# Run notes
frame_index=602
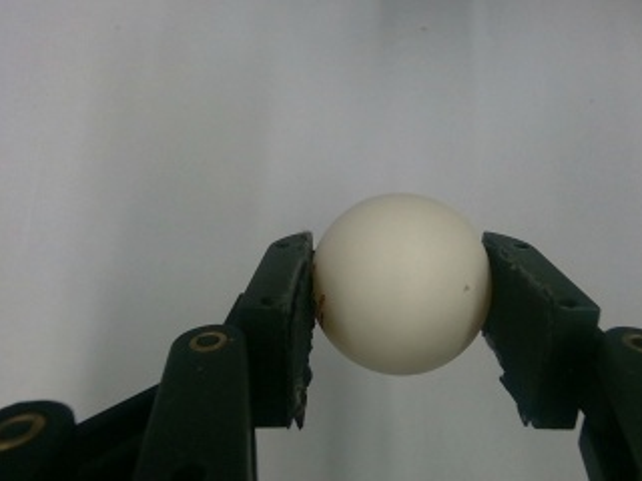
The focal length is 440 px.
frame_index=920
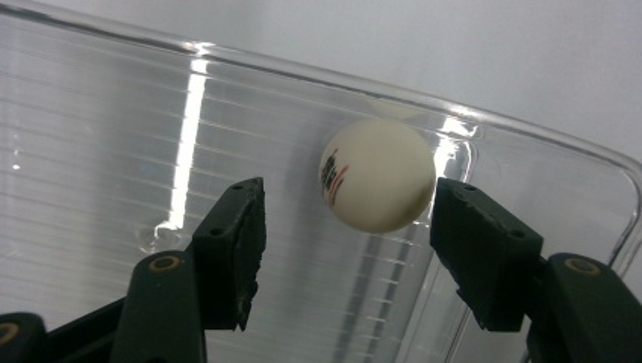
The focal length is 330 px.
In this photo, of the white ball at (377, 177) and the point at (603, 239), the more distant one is the point at (603, 239).
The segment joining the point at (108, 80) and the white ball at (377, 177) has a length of 12.2 centimeters.
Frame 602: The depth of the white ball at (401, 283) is 7.3 centimeters.
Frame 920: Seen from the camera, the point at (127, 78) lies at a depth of 14.0 centimeters.
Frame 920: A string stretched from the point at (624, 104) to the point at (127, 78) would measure 21.2 centimeters.
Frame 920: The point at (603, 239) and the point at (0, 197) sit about 28.7 centimeters from each other.
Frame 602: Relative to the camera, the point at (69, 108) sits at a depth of 20.1 centimeters.
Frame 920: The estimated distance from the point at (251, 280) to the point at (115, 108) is 10.8 centimeters.
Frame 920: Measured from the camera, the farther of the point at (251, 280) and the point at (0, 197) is the point at (0, 197).
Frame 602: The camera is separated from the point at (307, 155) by 18.5 centimeters.
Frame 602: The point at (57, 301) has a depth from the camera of 18.3 centimeters.
